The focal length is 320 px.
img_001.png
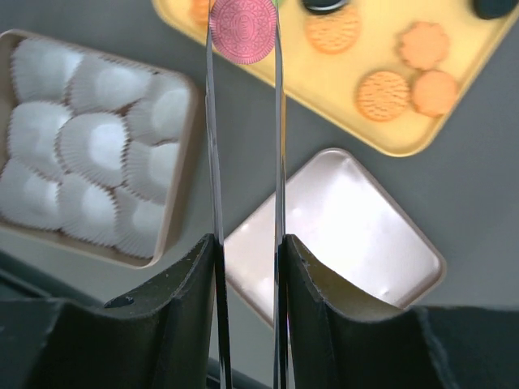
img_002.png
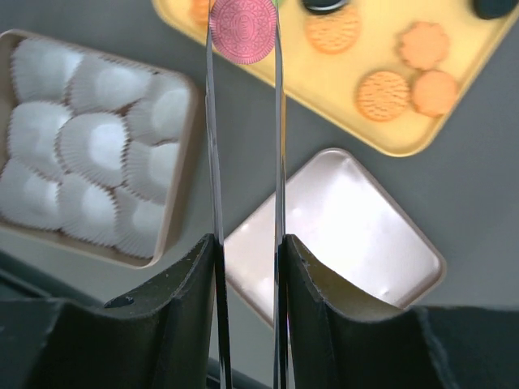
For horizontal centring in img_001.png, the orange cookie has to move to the left.
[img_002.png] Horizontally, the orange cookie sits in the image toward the right.
